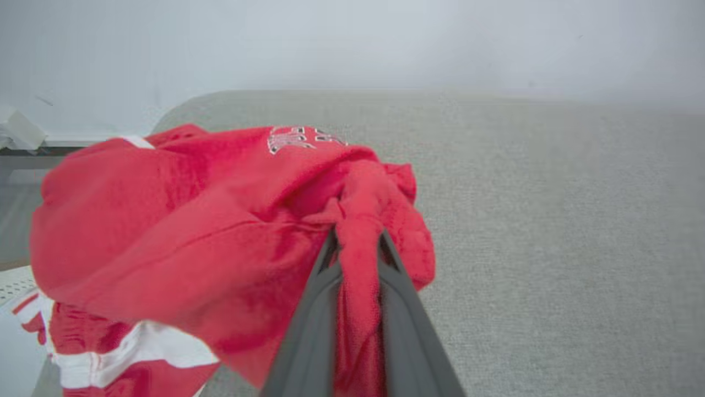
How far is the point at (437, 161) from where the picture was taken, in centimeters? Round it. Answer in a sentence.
The point at (437, 161) sits 26 cm from the camera.

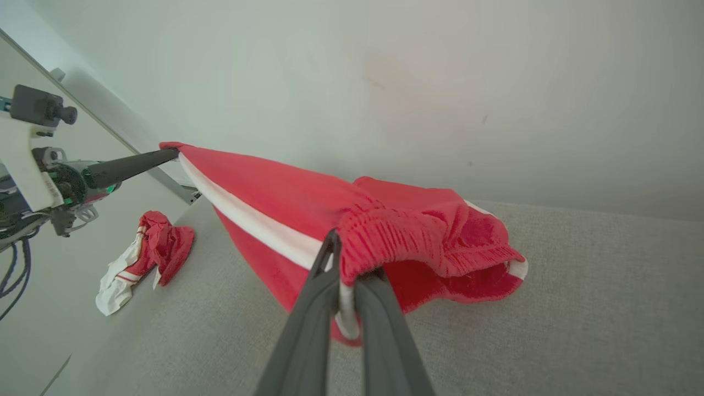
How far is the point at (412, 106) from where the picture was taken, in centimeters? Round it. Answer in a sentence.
The point at (412, 106) sits 43 cm from the camera.

